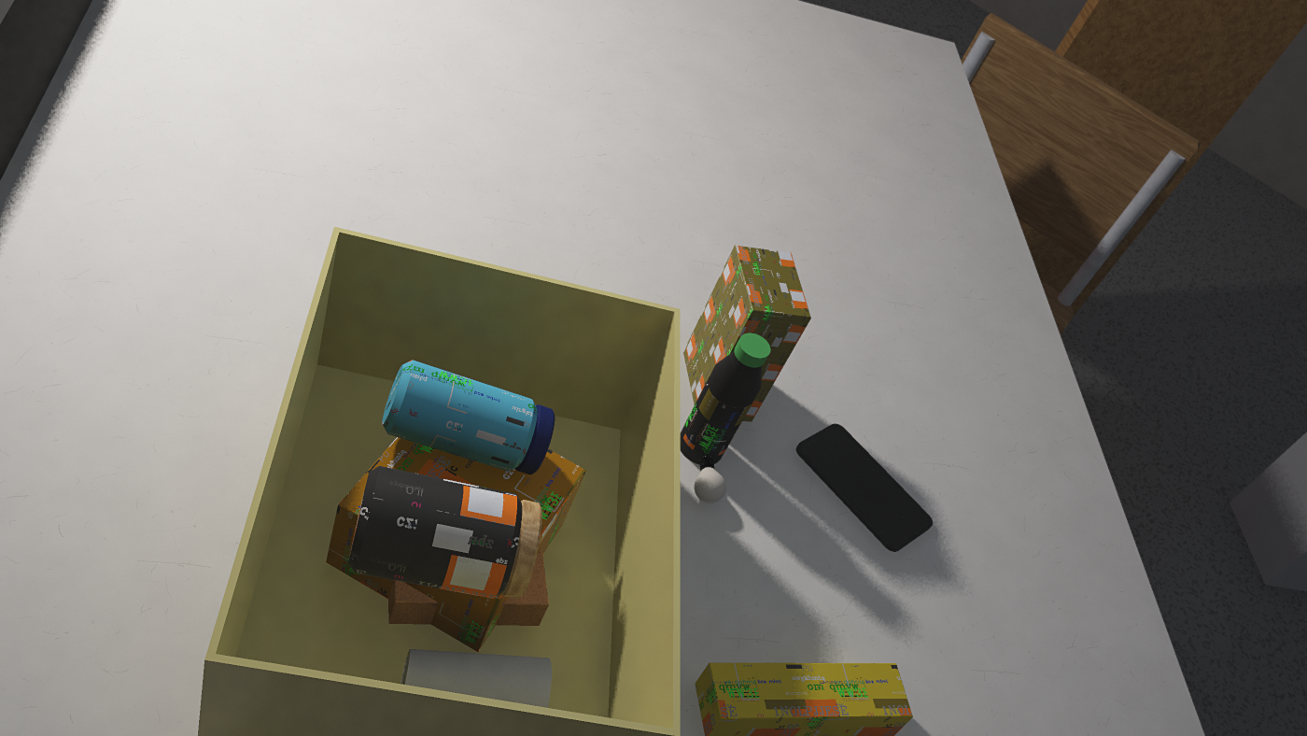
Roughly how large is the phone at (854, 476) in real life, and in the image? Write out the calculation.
Actual span ≈ 14.4 cm
Opposite edges: (813, 434), (914, 538)
Span in pixels = √((914 - 813)² + (538 - 434)²) = 145 px
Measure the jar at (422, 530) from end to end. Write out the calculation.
Actual span ≈ 12.7 cm
Opposite edges: (358, 517), (536, 554)
Span in pixels = √((536 - 358)² + (554 - 517)²) = 182 px
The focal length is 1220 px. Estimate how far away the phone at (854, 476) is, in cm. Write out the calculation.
Depth = focal length × actual span / span in pixels = 1220 × 14.4 / 145 = 121.2 cm
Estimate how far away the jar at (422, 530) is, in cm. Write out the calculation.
Depth = focal length × actual span / span in pixels = 1220 × 12.7 / 182 = 85.1 cm
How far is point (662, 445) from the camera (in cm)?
99.7
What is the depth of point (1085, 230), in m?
2.217
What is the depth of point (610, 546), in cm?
108.4
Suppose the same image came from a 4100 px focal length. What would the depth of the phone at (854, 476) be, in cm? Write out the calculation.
Depth = focal length × actual span / span in pixels = 4100 × 14.4 / 145 = 407.2 cm
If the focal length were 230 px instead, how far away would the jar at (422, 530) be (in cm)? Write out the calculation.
Depth = focal length × actual span / span in pixels = 230 × 12.7 / 182 = 16.0 cm
